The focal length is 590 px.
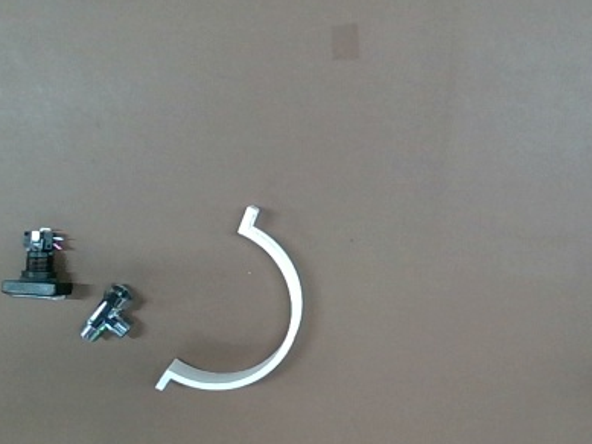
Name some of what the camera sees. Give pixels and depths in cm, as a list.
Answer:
- white curved strip [296,304]: 53.9 cm

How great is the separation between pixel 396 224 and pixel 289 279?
10.9cm

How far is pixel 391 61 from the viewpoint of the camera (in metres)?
0.522

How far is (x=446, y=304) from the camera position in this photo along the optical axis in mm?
536

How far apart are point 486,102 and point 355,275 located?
7.62 inches

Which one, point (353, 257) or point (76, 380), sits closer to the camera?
point (353, 257)

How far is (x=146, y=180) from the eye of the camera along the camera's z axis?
555mm

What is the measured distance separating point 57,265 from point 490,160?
0.413m

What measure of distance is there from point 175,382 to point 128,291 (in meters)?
0.099

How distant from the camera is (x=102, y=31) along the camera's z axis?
54.7 cm

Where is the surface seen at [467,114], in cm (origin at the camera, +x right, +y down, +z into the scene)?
(15.2, -9.4, 51.9)

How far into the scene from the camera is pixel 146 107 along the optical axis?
0.549 metres

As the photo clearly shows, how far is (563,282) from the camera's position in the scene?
52.3 cm

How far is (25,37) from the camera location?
55.5 cm

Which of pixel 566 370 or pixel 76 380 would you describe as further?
pixel 76 380

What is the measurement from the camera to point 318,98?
0.532 m

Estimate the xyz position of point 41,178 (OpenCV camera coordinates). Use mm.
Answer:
(-233, -39, 565)
